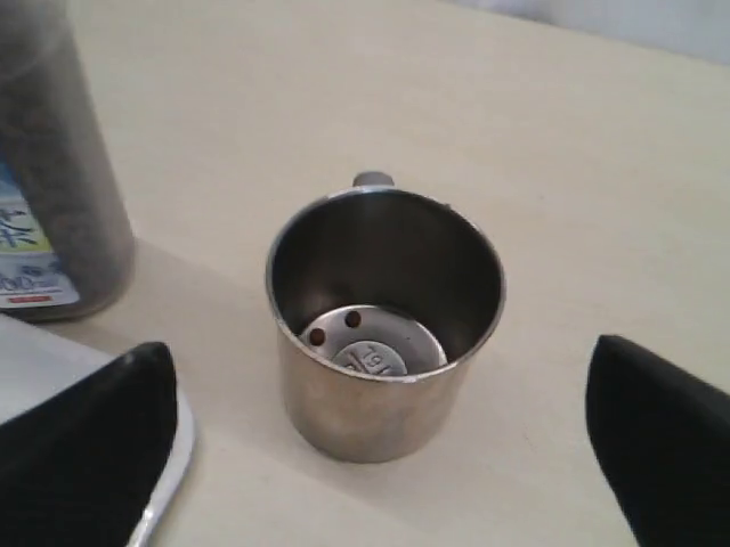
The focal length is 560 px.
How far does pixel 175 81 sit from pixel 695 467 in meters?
0.42

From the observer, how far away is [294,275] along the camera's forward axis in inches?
9.43

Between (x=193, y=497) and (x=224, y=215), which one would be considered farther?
(x=224, y=215)

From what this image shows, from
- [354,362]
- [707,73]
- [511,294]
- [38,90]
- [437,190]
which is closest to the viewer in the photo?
[38,90]

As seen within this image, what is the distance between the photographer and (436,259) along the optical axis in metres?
0.24

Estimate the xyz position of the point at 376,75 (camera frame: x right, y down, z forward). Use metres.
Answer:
(0.011, -0.142, 0.455)

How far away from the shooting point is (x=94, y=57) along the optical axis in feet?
1.41

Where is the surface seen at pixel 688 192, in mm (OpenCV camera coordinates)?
(222, -41, 388)

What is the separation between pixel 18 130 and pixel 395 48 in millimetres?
362

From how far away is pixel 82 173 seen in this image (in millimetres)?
215

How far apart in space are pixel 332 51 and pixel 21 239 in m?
0.32

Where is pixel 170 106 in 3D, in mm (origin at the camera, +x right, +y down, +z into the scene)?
(-137, -102, 400)

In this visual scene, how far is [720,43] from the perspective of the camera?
0.49m

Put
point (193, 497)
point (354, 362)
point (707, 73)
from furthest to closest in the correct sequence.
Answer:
point (707, 73) → point (354, 362) → point (193, 497)

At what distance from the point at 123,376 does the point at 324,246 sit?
0.498 ft

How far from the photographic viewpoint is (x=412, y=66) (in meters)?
0.47

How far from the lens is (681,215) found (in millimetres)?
370

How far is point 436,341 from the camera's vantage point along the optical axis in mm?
281

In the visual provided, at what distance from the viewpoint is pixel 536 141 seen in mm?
412

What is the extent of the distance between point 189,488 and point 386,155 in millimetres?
241

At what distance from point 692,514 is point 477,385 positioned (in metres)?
0.19

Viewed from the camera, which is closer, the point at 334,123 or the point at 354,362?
the point at 354,362

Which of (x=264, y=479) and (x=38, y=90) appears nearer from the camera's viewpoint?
(x=38, y=90)
